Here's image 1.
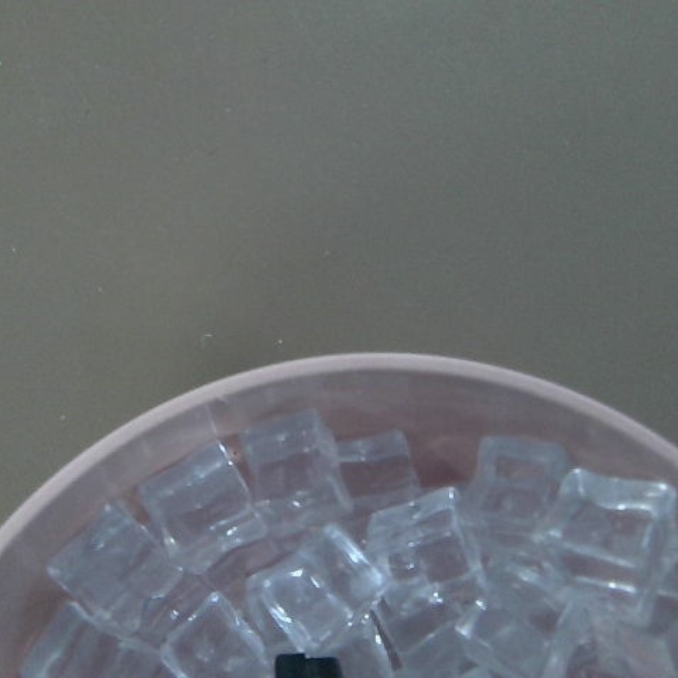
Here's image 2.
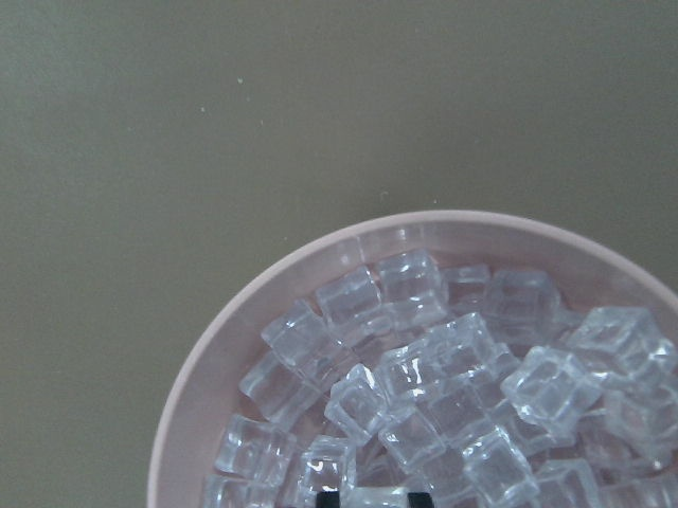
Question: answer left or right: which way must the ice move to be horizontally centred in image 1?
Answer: right

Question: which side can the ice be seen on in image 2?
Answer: right

